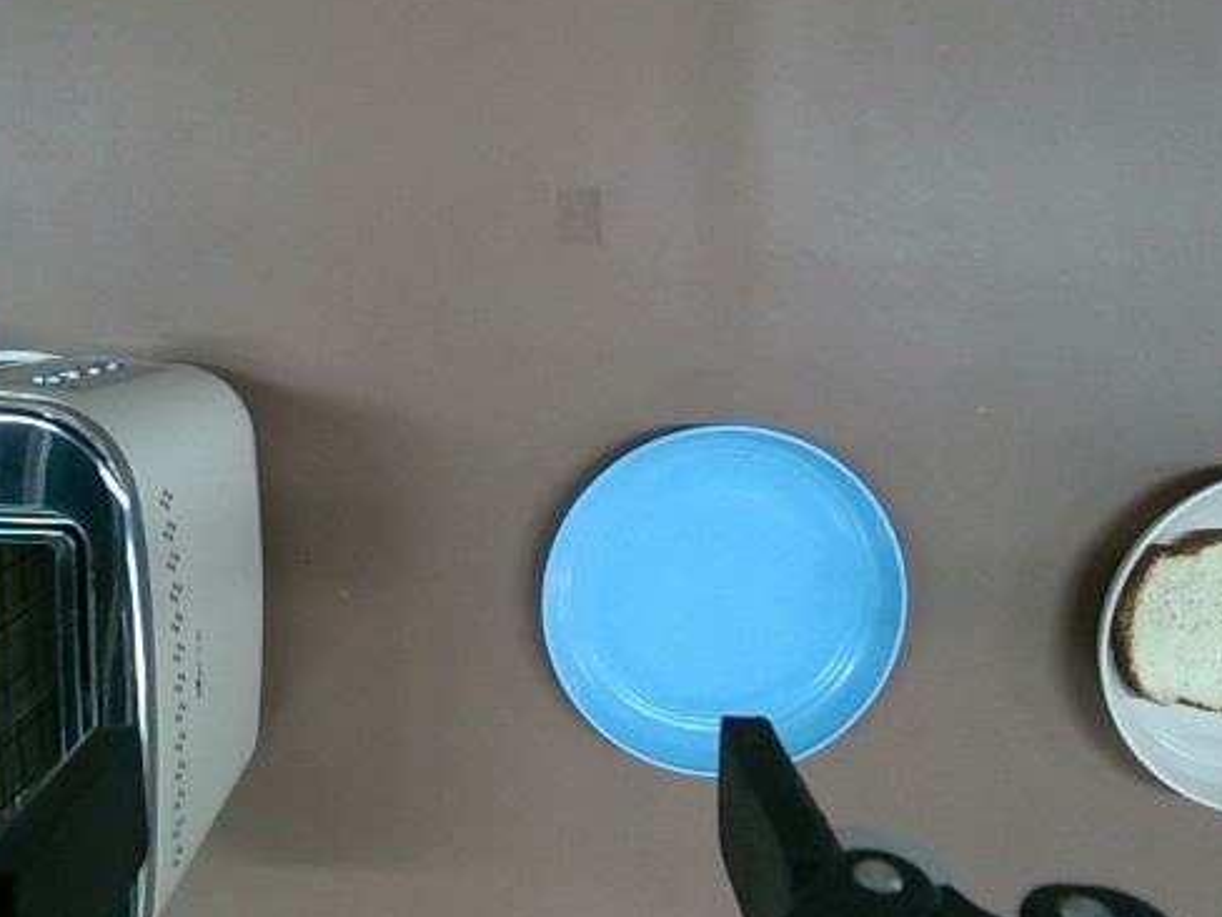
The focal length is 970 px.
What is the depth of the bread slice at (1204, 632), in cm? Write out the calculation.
Physical size ≈ 9.8 cm
Edge pixels: (1204, 532), (1204, 707)
Size in pixels = 707 - 532 = 175 px
Depth = focal length * physical size / size in pixels = 970 * 9.8 / 175 = 54.3 cm
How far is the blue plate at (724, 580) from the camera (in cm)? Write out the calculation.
Physical size ≈ 19.7 cm
Edge pixels: (544, 600), (905, 600)
Size in pixels = 905 - 544 = 361 px
Depth = focal length * physical size / size in pixels = 970 * 19.7 / 361 = 52.9 cm
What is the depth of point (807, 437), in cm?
54.0
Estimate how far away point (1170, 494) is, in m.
0.539
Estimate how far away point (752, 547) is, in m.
0.539
